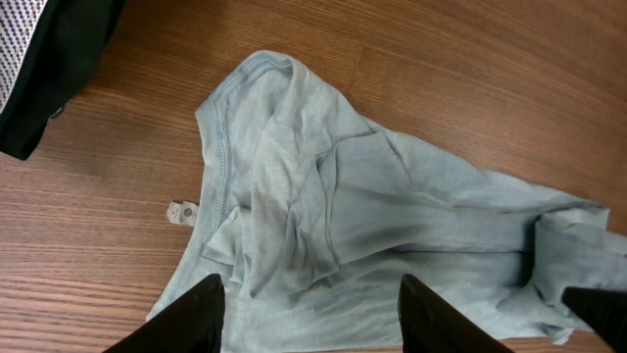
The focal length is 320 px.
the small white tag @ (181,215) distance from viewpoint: 23.9 cm.
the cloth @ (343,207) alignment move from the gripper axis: Right: 2.6 cm, down: 7.5 cm.
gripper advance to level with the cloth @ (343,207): 17.0 cm.
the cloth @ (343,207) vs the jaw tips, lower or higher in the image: Higher.
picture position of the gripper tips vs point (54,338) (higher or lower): Higher.
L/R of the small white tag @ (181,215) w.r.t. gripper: Left.
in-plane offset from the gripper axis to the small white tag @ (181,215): Left: 9.9 cm, down: 5.8 cm.
